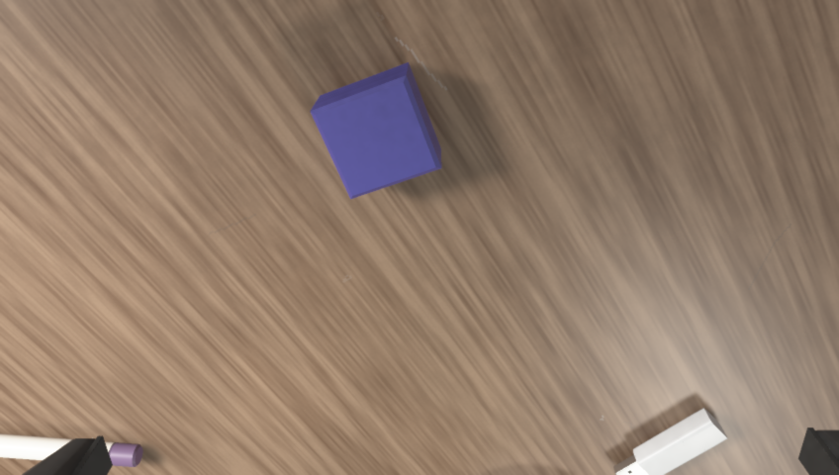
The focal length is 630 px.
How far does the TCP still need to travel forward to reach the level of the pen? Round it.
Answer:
16 centimetres or so.
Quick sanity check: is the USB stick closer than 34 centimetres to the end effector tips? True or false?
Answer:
true
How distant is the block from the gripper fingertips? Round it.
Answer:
Around 14 centimetres, I'd say.
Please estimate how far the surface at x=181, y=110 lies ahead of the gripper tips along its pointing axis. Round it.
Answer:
16 centimetres in the pointing direction.
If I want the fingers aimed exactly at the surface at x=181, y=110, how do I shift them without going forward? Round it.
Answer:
9 centimetres left and 0 centimetres up to line up with the surface at x=181, y=110.
